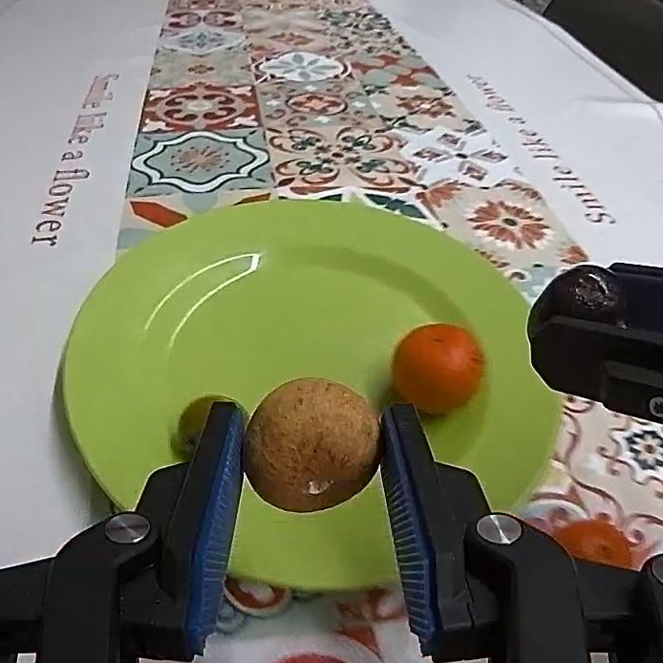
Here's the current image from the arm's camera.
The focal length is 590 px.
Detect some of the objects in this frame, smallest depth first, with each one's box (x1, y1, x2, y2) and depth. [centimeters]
green grape: [175, 395, 231, 457]; 20.9 cm
green plate: [59, 201, 560, 590]; 29.1 cm

